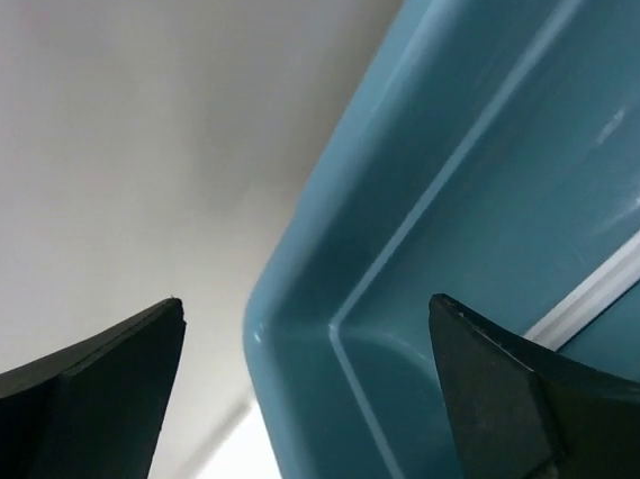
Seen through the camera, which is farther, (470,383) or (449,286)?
(449,286)

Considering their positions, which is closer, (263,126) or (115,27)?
(115,27)

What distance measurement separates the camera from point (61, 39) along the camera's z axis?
0.460 ft

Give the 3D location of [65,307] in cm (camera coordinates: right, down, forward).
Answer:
(-13.2, 3.5, 22.8)

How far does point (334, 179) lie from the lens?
0.558ft

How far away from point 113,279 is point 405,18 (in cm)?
18.2

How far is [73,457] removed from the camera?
82 mm

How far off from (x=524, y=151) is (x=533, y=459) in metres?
0.12

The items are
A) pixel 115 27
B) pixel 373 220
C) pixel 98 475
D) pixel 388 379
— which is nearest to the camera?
pixel 98 475

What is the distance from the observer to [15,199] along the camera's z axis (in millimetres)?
174

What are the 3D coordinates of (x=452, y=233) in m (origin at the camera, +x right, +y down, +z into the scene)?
(0.057, -0.003, 0.190)

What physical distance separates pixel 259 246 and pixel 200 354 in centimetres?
11.0

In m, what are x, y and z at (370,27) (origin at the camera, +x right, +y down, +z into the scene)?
(0.020, -0.083, 0.176)

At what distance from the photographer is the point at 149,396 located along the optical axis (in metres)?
0.12

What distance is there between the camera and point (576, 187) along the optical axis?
0.543 feet

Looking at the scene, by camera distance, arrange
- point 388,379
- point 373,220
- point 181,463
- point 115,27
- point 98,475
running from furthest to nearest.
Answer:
1. point 181,463
2. point 388,379
3. point 373,220
4. point 115,27
5. point 98,475

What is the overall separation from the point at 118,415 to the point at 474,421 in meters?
0.08

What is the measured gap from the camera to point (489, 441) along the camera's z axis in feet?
0.31

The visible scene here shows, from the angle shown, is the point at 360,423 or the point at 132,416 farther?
the point at 360,423

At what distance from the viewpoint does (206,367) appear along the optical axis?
327mm

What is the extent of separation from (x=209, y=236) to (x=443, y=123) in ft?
0.42

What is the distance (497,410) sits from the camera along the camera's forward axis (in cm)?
9.0

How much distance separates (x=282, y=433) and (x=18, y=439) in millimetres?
135
